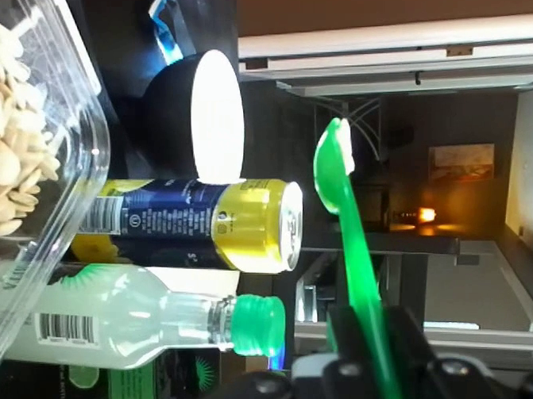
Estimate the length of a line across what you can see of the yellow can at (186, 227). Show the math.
Actual span ≈ 5.2 cm
Endpoints: (185, 267), (189, 182)
Apparent span = √((189 - 185)² + (267 - 182)²) = 85 px
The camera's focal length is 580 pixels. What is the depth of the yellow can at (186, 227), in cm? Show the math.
Distance from the camera = focal length × actual span / apparent span = 580 × 5.2 / 85 = 35.5 cm
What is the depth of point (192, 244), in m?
0.347
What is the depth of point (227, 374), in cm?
35.5
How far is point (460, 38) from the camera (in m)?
1.854
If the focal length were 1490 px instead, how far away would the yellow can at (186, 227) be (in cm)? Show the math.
Distance from the camera = focal length × actual span / apparent span = 1490 × 5.2 / 85 = 91.2 cm
